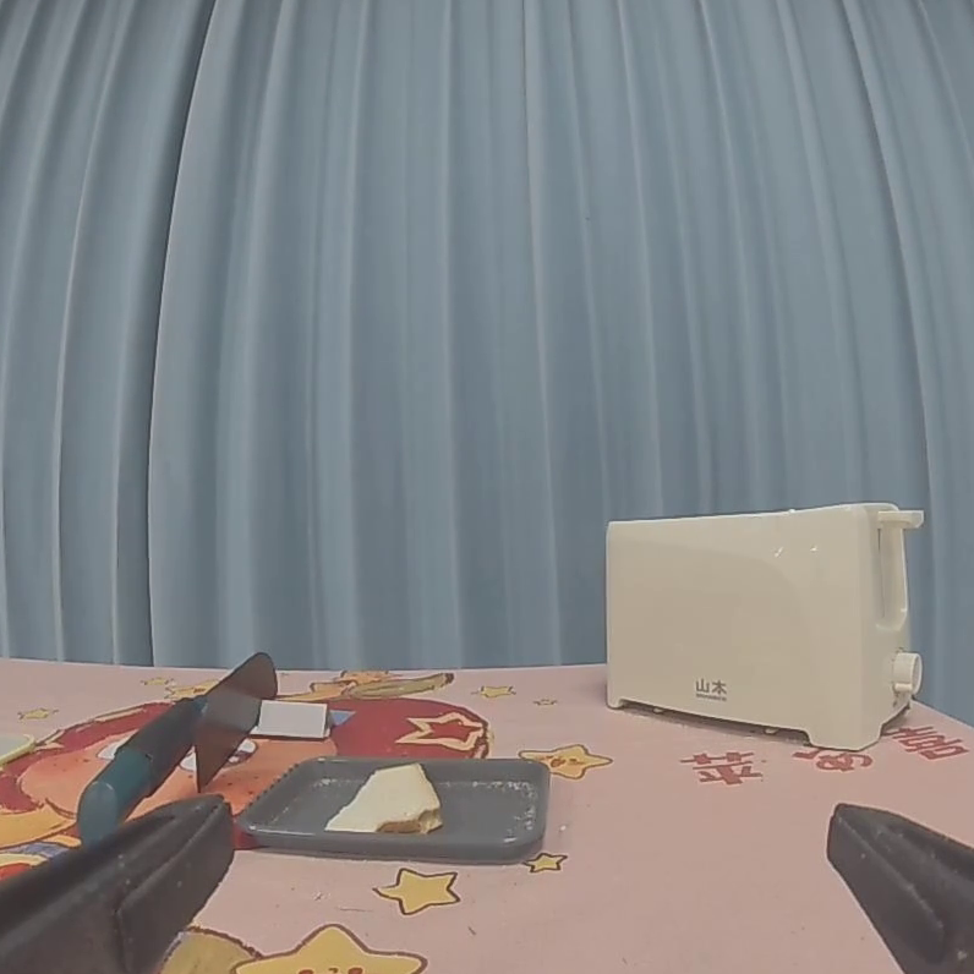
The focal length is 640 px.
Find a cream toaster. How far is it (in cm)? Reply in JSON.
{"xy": [769, 619], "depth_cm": 41.7}
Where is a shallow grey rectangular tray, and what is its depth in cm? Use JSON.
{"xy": [491, 803], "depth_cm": 33.8}
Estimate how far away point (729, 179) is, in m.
1.223
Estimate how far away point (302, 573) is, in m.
1.249
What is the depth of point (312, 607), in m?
1.244
